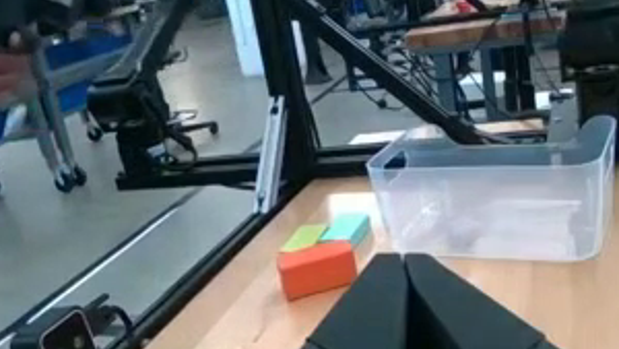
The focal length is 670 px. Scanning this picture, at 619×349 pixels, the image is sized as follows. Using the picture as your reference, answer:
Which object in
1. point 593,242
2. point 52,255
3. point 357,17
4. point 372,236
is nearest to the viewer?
point 593,242

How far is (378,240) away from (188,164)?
0.388 metres

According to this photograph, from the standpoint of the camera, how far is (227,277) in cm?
61.3

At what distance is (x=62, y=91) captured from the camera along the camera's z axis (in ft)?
13.647

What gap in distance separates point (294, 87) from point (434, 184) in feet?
1.000

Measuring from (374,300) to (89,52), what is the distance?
4421mm

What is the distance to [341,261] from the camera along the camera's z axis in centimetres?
54.1

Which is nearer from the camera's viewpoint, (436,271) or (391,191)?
(436,271)

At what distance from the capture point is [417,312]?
0.086m

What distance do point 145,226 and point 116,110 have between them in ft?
7.275

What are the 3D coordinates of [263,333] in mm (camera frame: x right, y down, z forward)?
(-34, 117, 501)

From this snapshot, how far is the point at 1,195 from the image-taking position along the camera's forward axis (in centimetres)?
433.0

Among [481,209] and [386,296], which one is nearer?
[386,296]

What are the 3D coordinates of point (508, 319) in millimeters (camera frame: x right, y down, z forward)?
(24, 17, 78)

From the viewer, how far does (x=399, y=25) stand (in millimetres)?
2112

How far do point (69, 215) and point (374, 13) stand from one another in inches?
85.57

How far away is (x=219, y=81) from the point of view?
5275 mm

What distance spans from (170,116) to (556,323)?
2.049ft

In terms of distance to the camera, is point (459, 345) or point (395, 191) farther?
point (395, 191)

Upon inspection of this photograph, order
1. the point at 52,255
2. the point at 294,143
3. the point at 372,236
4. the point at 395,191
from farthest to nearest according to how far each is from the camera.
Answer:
the point at 52,255
the point at 294,143
the point at 372,236
the point at 395,191

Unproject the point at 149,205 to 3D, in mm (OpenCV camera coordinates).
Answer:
(-839, 162, 3598)

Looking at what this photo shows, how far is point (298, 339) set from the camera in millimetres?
484

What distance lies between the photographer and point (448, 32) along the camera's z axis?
194.8 cm
